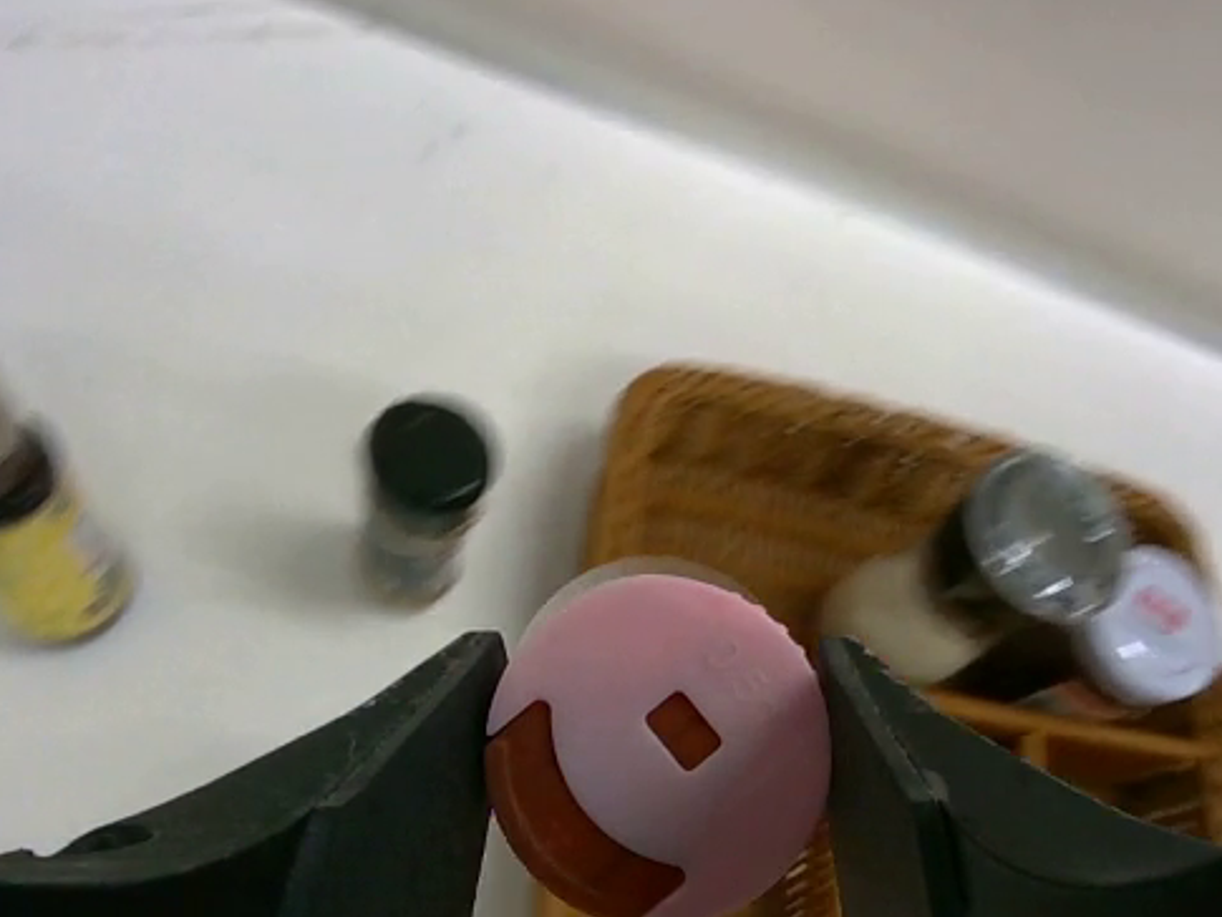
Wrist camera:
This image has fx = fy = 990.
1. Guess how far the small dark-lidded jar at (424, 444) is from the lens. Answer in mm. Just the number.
305
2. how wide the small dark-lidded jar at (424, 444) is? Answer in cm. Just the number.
3.3
